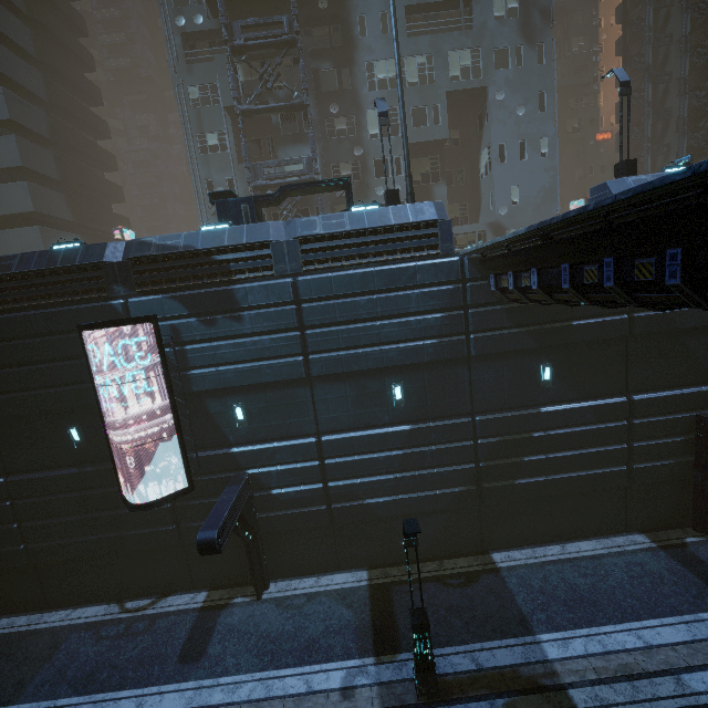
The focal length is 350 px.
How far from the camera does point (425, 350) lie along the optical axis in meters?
13.0

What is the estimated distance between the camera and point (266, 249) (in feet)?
41.4

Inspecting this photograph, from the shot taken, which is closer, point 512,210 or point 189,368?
point 189,368

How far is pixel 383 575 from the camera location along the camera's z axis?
14094 millimetres

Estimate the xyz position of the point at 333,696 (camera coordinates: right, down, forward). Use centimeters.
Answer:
(-58, 972, 1005)

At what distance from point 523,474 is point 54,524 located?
1835 centimetres

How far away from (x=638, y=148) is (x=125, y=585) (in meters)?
54.2

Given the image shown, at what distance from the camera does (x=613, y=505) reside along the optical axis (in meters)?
14.5

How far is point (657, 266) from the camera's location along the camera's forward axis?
18.9ft

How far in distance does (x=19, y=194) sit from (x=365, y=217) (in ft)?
89.8

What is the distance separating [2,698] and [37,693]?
1058 millimetres

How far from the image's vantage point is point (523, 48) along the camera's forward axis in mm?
24234

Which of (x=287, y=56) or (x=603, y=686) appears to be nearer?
(x=603, y=686)

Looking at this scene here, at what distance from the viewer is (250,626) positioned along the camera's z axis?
41.3ft

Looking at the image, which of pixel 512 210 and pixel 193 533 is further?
pixel 512 210

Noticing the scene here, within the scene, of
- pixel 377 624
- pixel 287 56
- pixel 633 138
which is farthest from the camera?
pixel 633 138

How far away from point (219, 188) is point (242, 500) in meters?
21.8

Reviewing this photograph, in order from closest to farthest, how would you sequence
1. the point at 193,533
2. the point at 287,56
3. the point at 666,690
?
the point at 666,690
the point at 193,533
the point at 287,56

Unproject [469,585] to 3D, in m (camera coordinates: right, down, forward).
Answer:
(4.29, 8.59, 13.12)

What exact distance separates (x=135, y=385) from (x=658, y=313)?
19326 mm

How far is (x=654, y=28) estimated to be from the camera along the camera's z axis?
32.8 m

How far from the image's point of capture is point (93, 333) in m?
12.5

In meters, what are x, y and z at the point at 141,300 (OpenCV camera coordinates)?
(-7.46, -1.88, 12.41)
